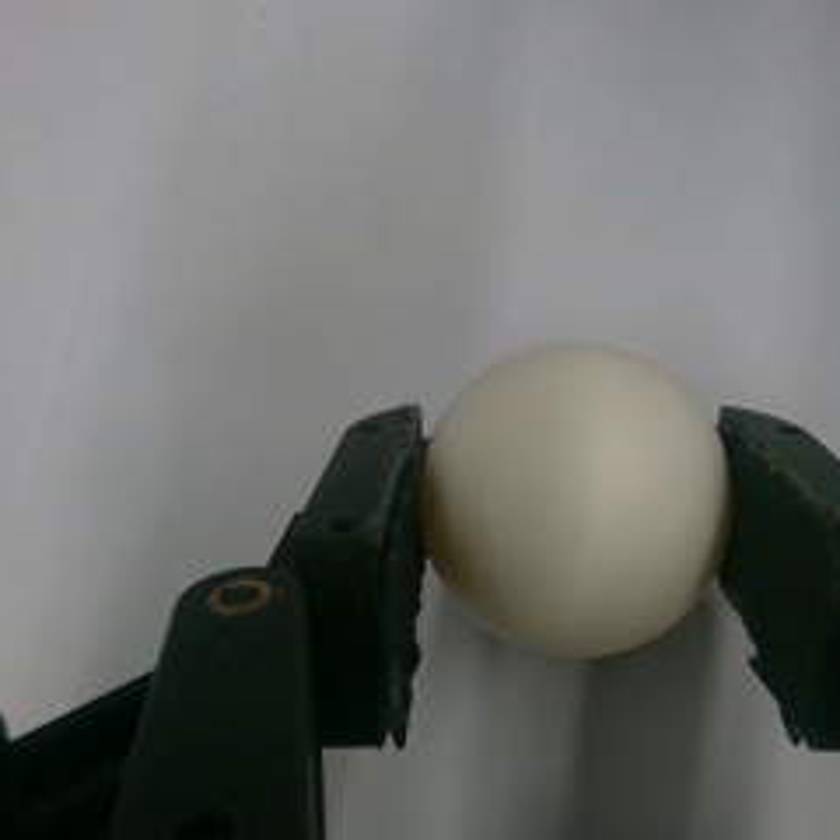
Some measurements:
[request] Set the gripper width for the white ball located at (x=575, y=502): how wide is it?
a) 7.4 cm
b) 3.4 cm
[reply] b) 3.4 cm
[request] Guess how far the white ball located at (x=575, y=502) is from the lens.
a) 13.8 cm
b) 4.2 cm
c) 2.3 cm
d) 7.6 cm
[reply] d) 7.6 cm
